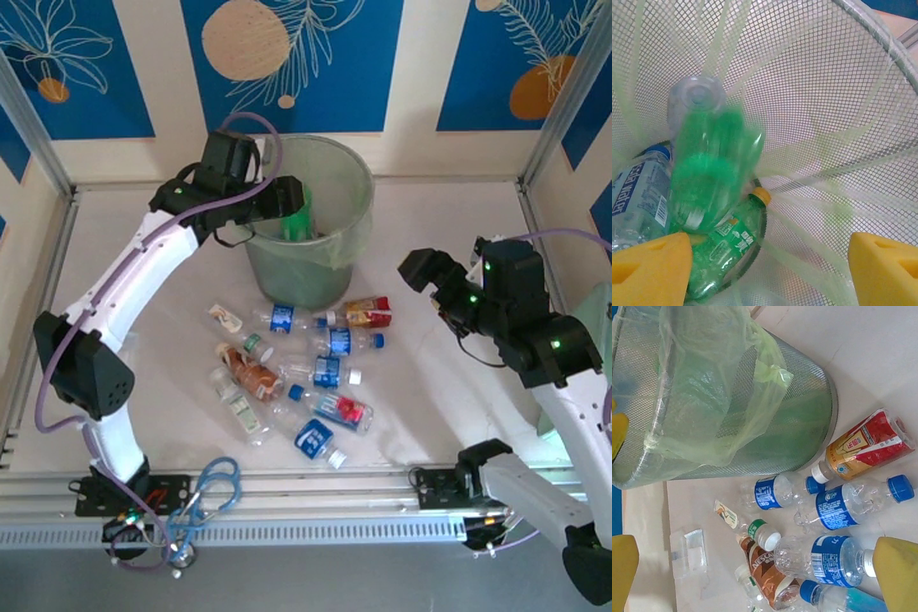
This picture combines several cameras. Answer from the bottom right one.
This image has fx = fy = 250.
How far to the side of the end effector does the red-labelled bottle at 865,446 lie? Compared with the fingertips, the red-labelled bottle at 865,446 sits off to the side by 13.3 centimeters to the right.
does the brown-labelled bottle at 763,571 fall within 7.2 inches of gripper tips no
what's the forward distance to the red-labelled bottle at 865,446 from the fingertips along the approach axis Measured along the approach axis, the fingertips are short of the red-labelled bottle at 865,446 by 20.7 centimeters.
